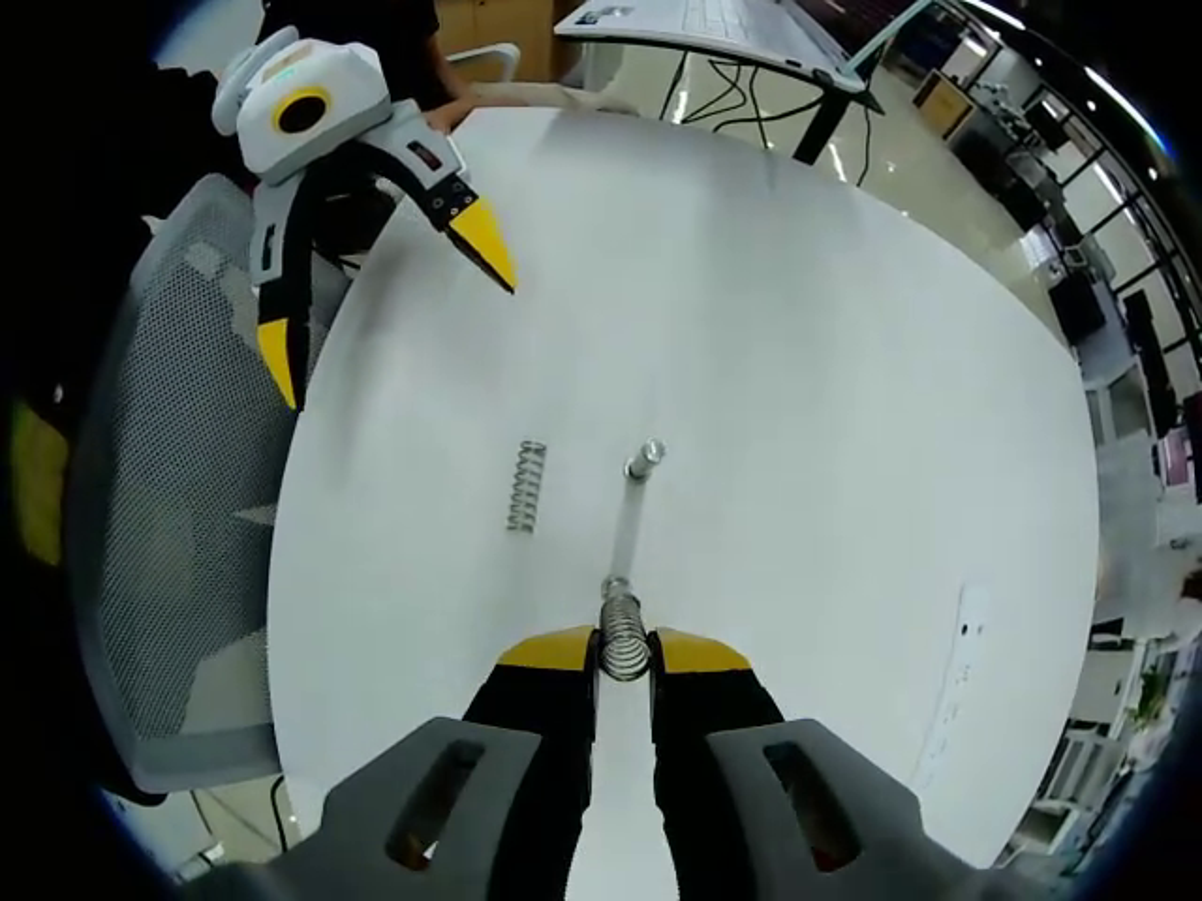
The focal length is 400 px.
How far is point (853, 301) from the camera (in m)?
0.290
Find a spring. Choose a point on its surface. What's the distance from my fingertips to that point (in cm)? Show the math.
Where the fingertips would meet: at (627, 640), depth: about 12.5 cm
Spring: at (532, 455), depth: about 23.3 cm
Forward = object depth - fingertip depth = 23.3 - 12.5 = 10.8 cm
Right of the fingertips: about -5.4 cm
Down from the fingertips: about -6.4 cm
Straight-line distance = sqrt(forward^2 + right^2 + down^2) = sqrt(10.8^2 + (-5.4)^2 + (-6.4)^2) = 13.7 cm
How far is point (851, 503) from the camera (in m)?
0.249
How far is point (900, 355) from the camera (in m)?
0.285
